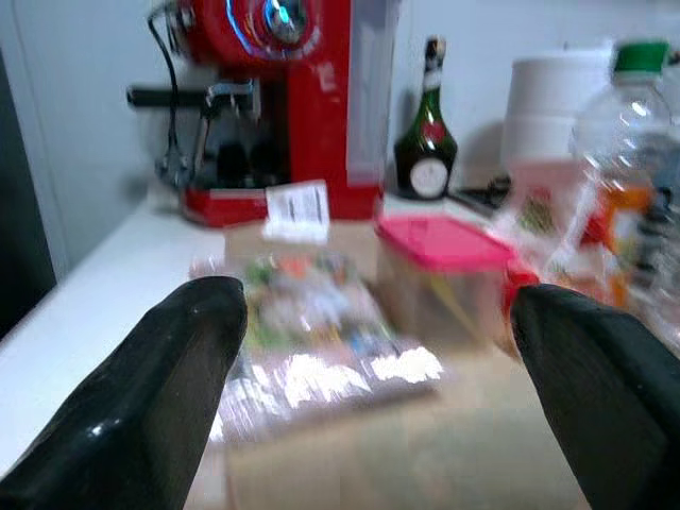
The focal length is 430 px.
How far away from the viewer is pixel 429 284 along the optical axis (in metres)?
0.241

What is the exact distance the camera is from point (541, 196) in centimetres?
26.9

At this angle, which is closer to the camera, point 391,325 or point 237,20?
point 391,325

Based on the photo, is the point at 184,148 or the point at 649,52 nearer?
the point at 649,52

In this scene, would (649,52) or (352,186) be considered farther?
(352,186)

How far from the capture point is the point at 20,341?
0.904 feet

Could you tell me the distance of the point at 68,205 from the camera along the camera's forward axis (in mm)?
638

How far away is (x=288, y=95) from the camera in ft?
1.582

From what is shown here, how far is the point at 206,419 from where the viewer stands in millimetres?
81

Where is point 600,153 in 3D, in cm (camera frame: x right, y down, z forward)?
(16.8, -7.0, 28.2)

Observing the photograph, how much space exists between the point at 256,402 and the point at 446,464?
9.3 cm

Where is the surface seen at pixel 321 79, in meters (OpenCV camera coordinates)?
(-0.026, -0.200, 0.478)

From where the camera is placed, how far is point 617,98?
0.276 metres

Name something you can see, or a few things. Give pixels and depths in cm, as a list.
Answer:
- bag (309, 340): 23.2 cm
- pink-lidded box (441, 260): 23.8 cm

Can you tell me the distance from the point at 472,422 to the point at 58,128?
25.83 inches

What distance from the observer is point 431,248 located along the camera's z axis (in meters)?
0.253

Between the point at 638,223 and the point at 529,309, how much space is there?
9.64 inches

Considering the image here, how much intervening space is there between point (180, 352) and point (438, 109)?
2.154 ft
